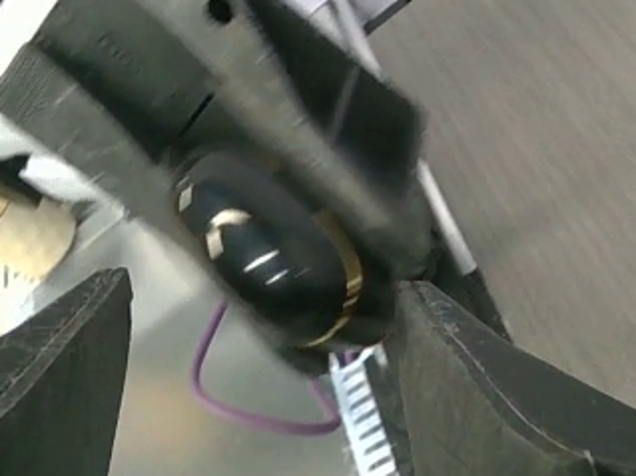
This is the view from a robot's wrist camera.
Q: Pixel (513, 60) or pixel (569, 311): which one is farther away from the camera?
A: pixel (513, 60)
Q: Estimate the distance between the camera and pixel (214, 62). Give it in cm.
A: approximately 19.0 centimeters
Q: When you look at this picture and think about how far things are from the camera, which would you say is nearer, pixel (144, 463) or pixel (58, 170)?
A: pixel (58, 170)
Q: Work out how far pixel (437, 50) is from the camera's viewpoint. Give it in cm.
A: approximately 62.7 centimeters
